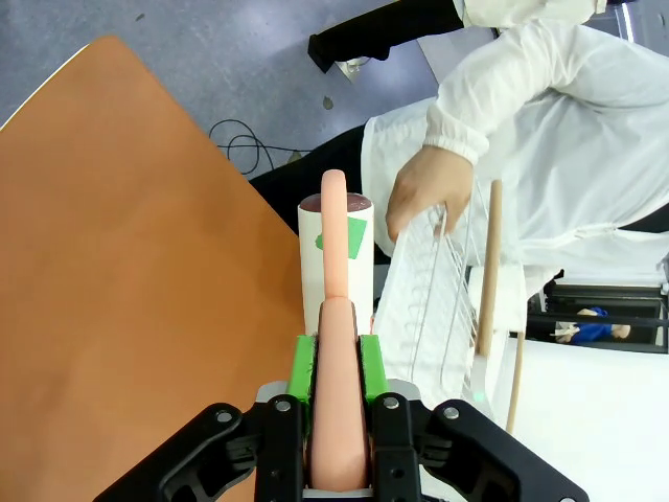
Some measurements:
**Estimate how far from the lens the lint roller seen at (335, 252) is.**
About 0.159 meters.

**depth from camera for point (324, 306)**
Approximately 0.157 meters.

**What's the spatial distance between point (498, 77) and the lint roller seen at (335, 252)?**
Roughly 0.342 meters.

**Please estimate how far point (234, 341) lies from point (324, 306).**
I get 0.374 meters.

